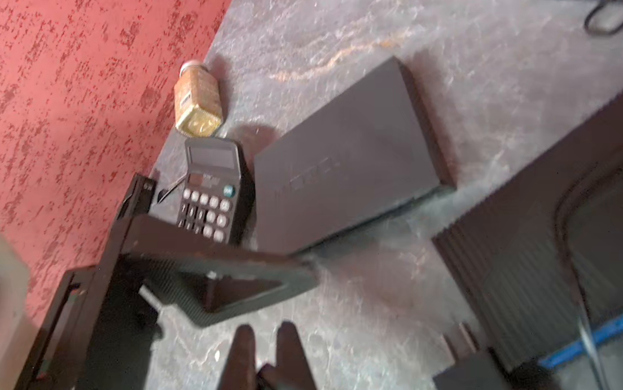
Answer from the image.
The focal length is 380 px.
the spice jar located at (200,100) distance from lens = 457 millimetres.
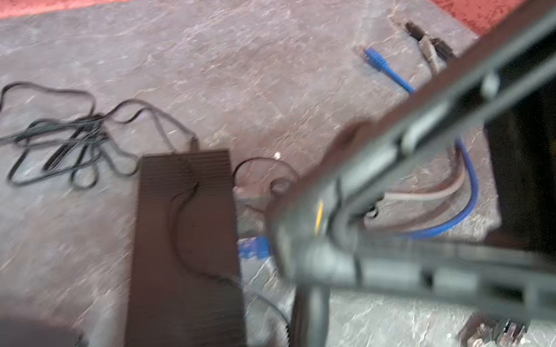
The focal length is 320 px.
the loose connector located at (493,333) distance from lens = 222 millimetres.
